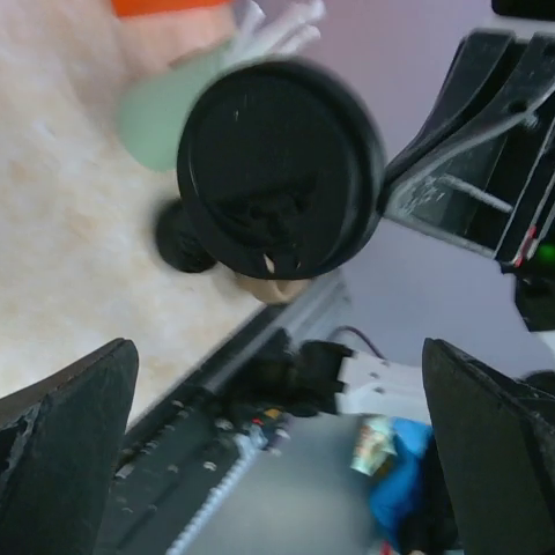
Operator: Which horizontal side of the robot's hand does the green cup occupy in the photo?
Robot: left
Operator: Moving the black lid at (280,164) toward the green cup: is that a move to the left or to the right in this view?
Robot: left
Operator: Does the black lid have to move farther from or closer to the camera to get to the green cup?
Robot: farther
